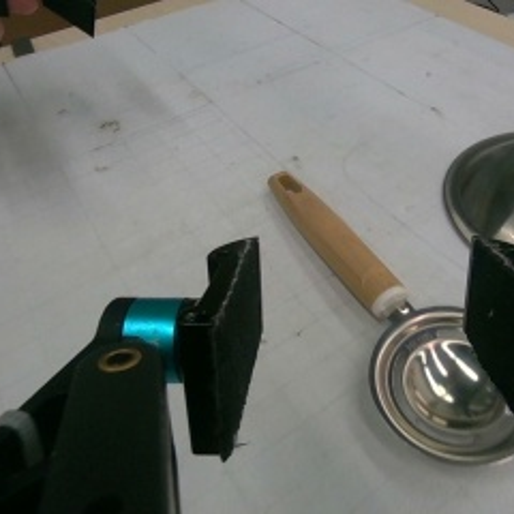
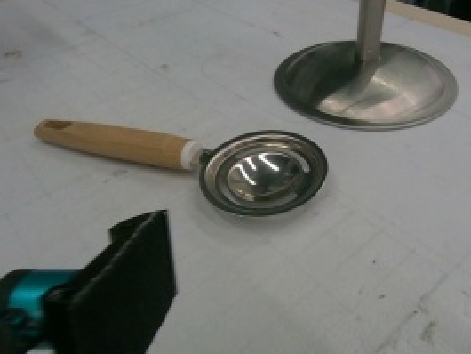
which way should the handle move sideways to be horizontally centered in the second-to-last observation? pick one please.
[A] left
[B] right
[A] left
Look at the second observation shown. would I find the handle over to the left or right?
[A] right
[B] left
[B] left
